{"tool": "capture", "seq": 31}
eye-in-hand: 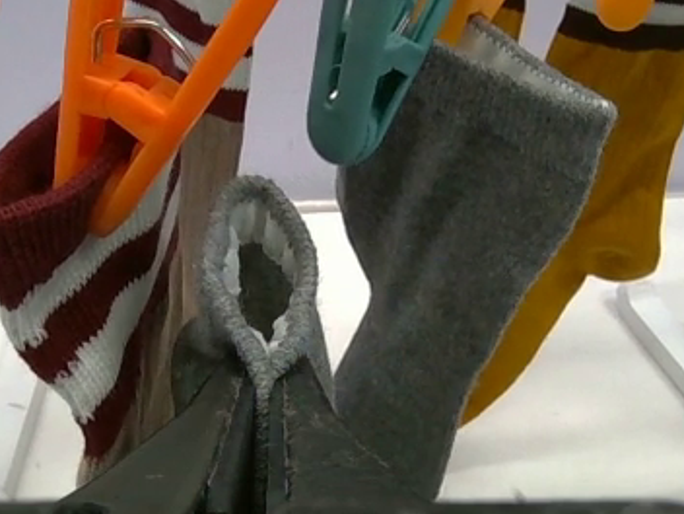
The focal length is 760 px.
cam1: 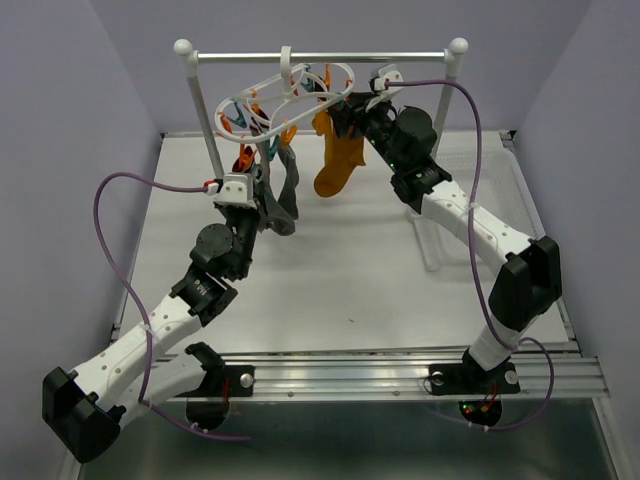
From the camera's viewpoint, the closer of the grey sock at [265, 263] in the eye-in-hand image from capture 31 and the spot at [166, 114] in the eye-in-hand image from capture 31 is the spot at [166, 114] in the eye-in-hand image from capture 31.
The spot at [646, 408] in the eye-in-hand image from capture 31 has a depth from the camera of 57.3 centimetres.
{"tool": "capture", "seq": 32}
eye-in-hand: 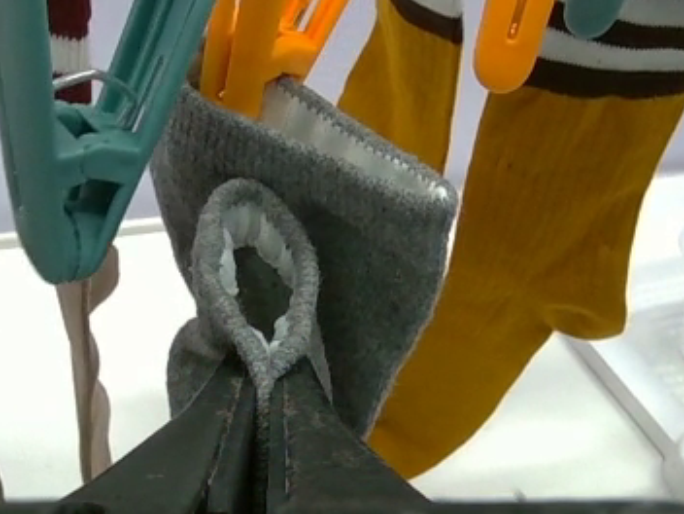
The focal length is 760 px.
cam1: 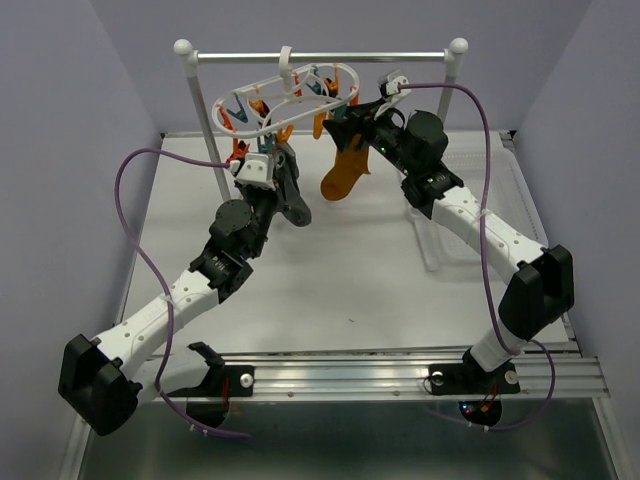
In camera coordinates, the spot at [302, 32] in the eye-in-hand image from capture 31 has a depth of 61.2 centimetres.
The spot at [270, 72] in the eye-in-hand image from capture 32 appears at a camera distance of 13.7 centimetres.
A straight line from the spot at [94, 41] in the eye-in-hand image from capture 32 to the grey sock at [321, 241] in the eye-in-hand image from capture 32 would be 46.8 centimetres long.
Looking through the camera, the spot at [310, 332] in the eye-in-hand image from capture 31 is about 13.5 centimetres away.
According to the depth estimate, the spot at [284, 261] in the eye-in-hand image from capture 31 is 14.7 centimetres from the camera.
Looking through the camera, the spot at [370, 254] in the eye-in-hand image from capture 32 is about 13.7 centimetres away.
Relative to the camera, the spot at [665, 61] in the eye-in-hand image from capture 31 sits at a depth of 31.0 centimetres.
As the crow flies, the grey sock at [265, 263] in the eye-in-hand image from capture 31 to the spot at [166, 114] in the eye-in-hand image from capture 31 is 4.0 centimetres.
